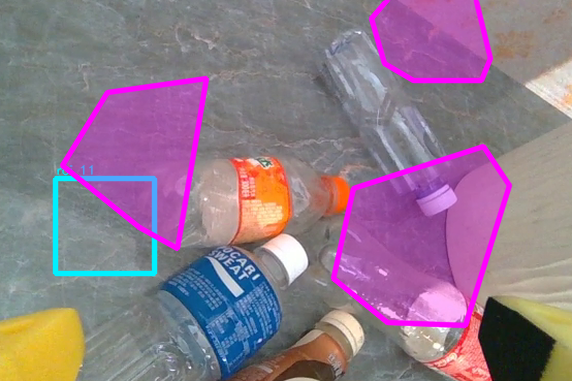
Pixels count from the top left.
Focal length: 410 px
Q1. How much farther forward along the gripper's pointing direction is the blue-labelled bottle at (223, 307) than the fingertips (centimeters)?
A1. ~9.0 centimetres

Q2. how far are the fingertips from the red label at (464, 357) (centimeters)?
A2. ~25.3 centimetres

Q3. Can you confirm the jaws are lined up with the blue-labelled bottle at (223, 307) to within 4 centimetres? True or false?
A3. False

